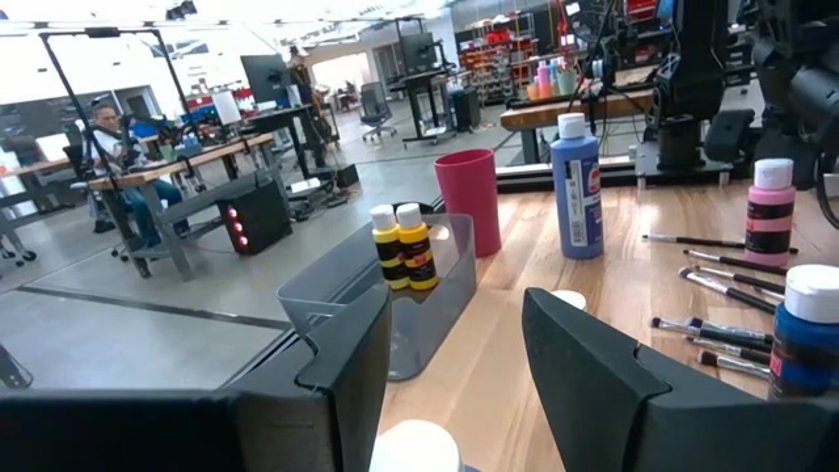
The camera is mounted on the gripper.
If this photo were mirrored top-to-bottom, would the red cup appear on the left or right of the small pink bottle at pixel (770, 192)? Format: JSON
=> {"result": "left"}
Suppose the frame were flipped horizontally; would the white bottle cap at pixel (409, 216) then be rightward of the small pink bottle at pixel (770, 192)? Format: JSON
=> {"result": "yes"}
